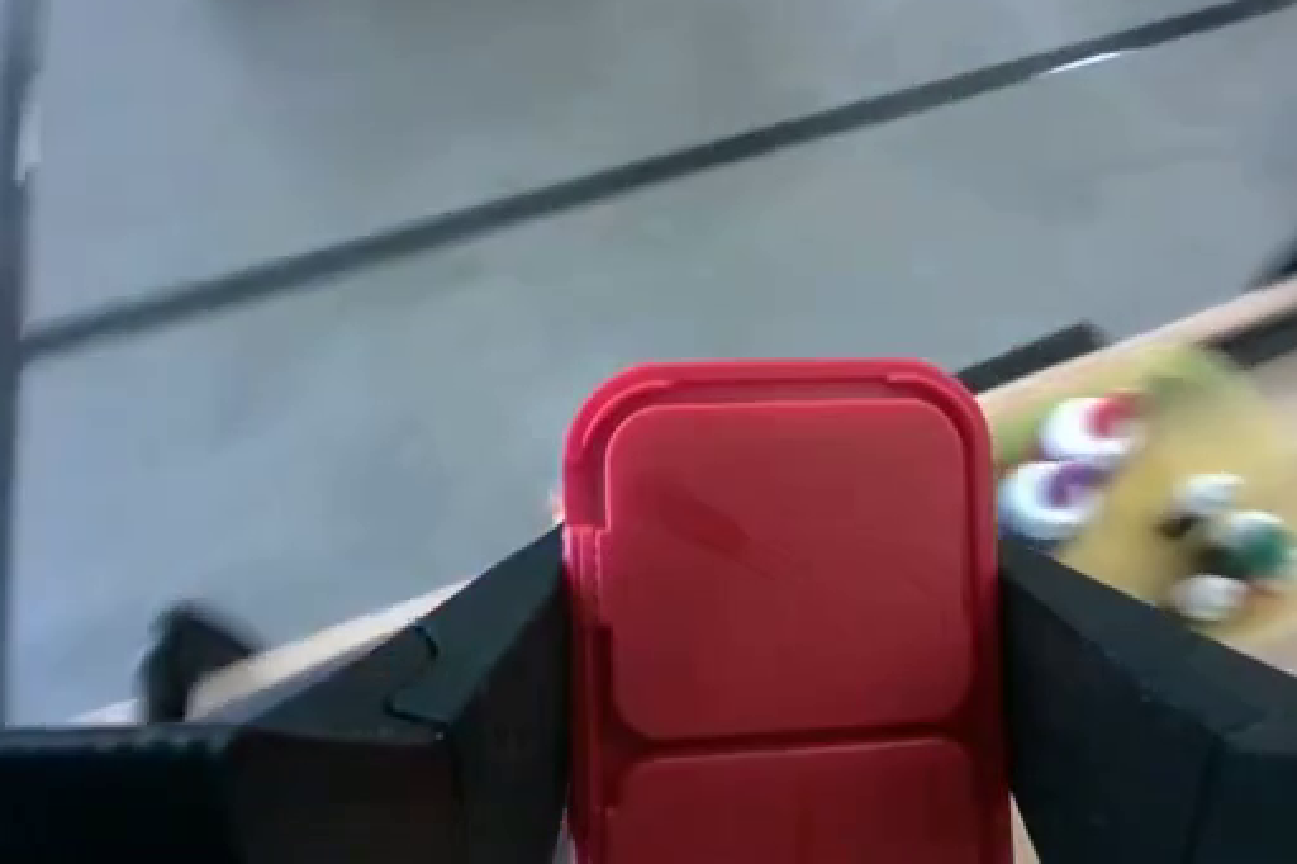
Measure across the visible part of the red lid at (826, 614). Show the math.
True size ≈ 4.4 cm
Opposite edges: (577, 622), (995, 609)
Apparent size = √((995 - 577)² + (622 - 609)²) = 418 px
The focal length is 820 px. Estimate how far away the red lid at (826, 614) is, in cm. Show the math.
Depth = focal length × true size / apparent size = 820 × 4.4 / 418 = 8.6 cm
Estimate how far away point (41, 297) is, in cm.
154.3
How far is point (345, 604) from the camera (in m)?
1.220
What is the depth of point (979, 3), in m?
2.069
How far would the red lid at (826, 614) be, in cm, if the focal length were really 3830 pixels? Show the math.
Depth = focal length × true size / apparent size = 3830 × 4.4 / 418 = 40.3 cm
